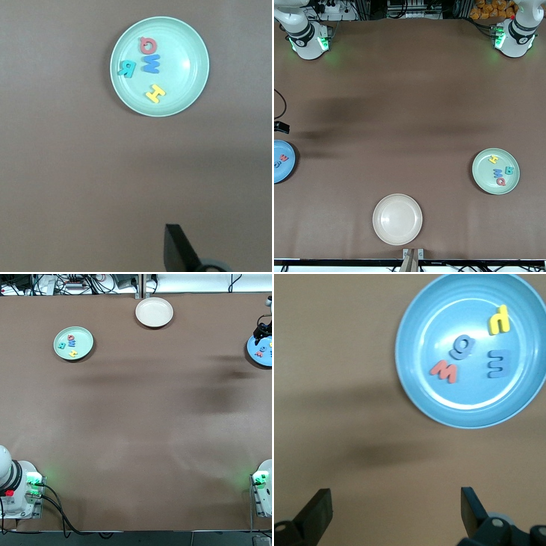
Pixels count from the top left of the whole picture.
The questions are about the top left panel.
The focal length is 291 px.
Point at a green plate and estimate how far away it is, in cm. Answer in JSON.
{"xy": [185, 58], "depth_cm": 59.9}
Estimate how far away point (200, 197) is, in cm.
65.5
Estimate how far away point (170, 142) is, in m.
0.64
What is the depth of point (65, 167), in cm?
65.1
